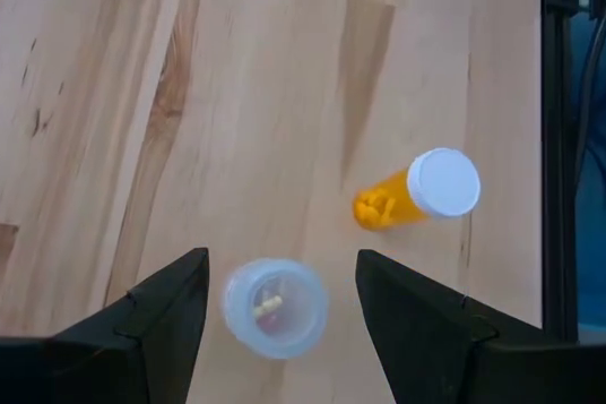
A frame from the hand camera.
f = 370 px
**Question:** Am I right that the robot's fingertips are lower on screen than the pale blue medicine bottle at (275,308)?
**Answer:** No.

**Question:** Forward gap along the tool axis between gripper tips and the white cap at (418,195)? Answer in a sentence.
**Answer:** Along the gripper's pointing direction, the white cap at (418,195) lies ahead of the fingertips by 3.3 centimeters.

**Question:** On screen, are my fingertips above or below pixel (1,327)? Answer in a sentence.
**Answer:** In the image, the fingertips are above pixel (1,327).

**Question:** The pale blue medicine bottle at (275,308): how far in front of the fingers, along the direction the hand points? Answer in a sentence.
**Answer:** The along-axis distance from the fingertips to the pale blue medicine bottle at (275,308) works out to 5.7 centimeters.

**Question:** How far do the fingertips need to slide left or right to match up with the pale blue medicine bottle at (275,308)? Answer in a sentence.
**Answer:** The left-right offset of the pale blue medicine bottle at (275,308) with respect to the end effector is 0.1 centimeters to the left.

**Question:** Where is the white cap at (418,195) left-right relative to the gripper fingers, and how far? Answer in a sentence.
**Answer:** The arm's lateral step to align the jaws with the white cap at (418,195) is 5.0 centimeters to the right.

